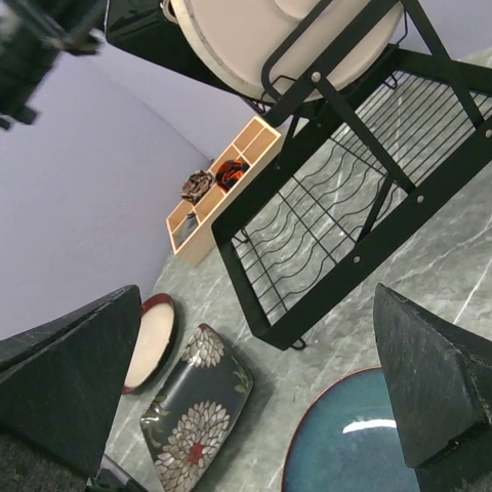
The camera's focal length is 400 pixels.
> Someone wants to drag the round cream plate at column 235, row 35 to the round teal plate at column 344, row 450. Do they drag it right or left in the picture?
Right
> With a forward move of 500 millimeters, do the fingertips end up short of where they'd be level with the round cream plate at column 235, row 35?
No
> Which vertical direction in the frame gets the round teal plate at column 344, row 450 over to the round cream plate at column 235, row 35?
Up
